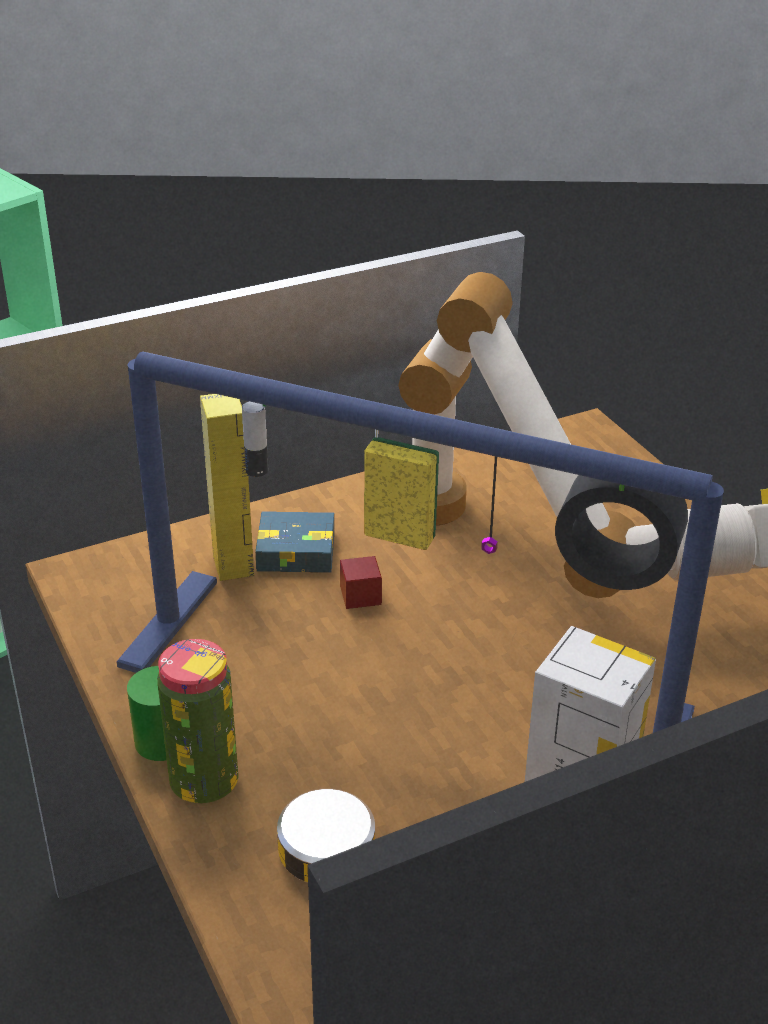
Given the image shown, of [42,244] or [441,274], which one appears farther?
[42,244]

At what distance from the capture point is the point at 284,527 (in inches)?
60.91

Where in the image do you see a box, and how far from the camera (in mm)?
(295, 542), 1525 mm

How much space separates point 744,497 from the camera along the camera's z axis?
3.097 m

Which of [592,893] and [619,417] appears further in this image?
[619,417]

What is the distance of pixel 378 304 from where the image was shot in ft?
6.044

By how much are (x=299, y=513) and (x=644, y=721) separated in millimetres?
558

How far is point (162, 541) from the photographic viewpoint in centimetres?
137.4

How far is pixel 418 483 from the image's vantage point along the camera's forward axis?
3.909ft

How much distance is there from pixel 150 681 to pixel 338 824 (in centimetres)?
22.9

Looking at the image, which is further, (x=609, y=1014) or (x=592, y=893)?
(x=609, y=1014)

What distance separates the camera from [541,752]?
1132 mm

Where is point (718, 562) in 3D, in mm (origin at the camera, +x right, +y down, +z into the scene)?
(334, 50, 1372)

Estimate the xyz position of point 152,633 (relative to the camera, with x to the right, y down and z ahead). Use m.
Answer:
(-0.240, 0.126, 1.423)

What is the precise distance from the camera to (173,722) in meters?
1.191

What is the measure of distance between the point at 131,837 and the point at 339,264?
2.267 metres

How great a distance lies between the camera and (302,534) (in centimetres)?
153.7

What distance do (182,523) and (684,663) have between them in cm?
64.7
